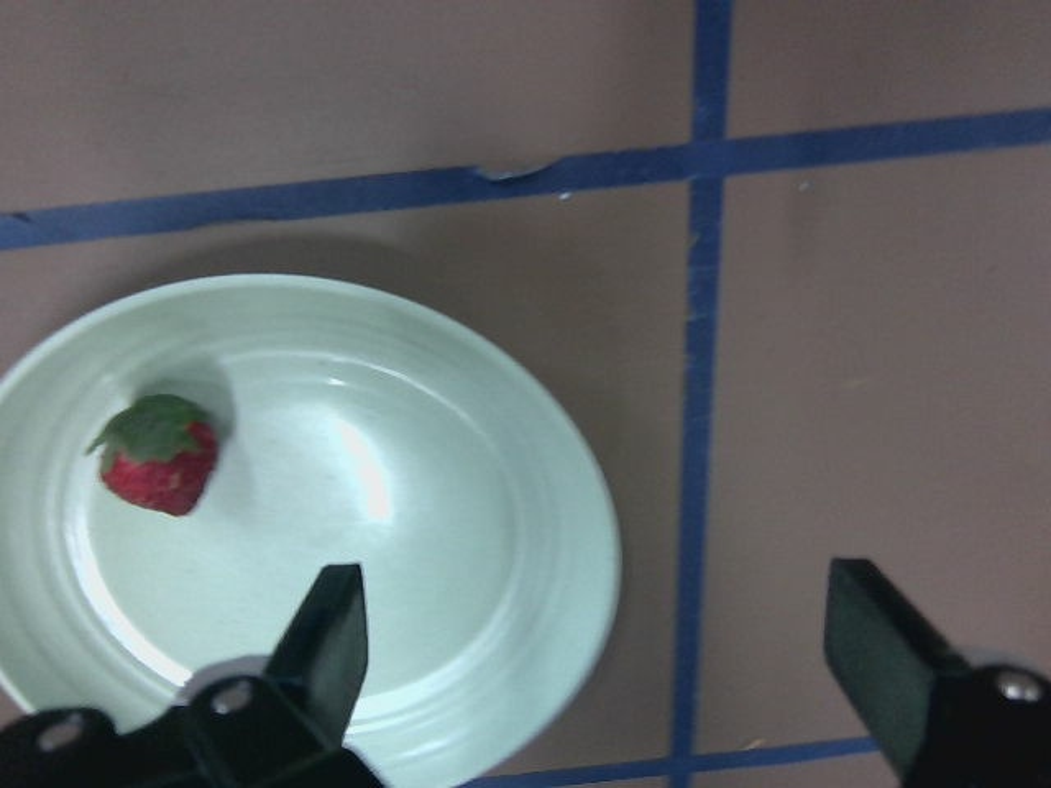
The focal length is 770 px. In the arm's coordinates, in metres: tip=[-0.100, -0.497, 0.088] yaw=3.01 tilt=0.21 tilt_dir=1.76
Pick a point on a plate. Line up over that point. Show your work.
Plate: pixel (391, 447)
Where the gripper would land: (567, 435)
Error right in the image: about -0.052 m
Error up in the image: about -0.009 m
Image right, in the arm's axes = (cos(yaw), sin(yaw)) = (cos(3.01), sin(3.01)) = (-0.991, 0.131)
Image up, in the arm's axes = (-sin(yaw), cos(yaw)) = (-0.131, -0.991)
Move = error right * image right + error up * image up = -0.052 * (-0.991, 0.131) + (-0.009) * (-0.131, -0.991) = (0.053, 0.002) m
New position = tip + move = (-0.100, -0.497) + (0.053, 0.002) = (-0.047, -0.495) m
Distance to move = sqrt(0.053^2 + 0.002^2) = 0.053 m
Lined up before the move (within 0.02 m)? 0.053 >= 0.02, so no
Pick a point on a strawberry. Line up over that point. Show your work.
Strawberry: pixel (161, 447)
Where the gripper would land: (567, 435)
Error right in the image: about -0.111 m
Error up in the image: about 0.006 m
Image right, in the arm's axes = (cos(yaw), sin(yaw)) = (cos(3.01), sin(3.01)) = (-0.991, 0.131)
Image up, in the arm's axes = (-sin(yaw), cos(yaw)) = (-0.131, -0.991)
Move = error right * image right + error up * image up = -0.111 * (-0.991, 0.131) + 0.006 * (-0.131, -0.991) = (0.109, -0.020) m
New position = tip + move = (-0.100, -0.497) + (0.109, -0.020) = (0.009, -0.517) m
Distance to move = sqrt(0.109^2 + (-0.020)^2) = 0.111 m
Lined up before the move (within 0.02 m)? 0.111 >= 0.02, so no
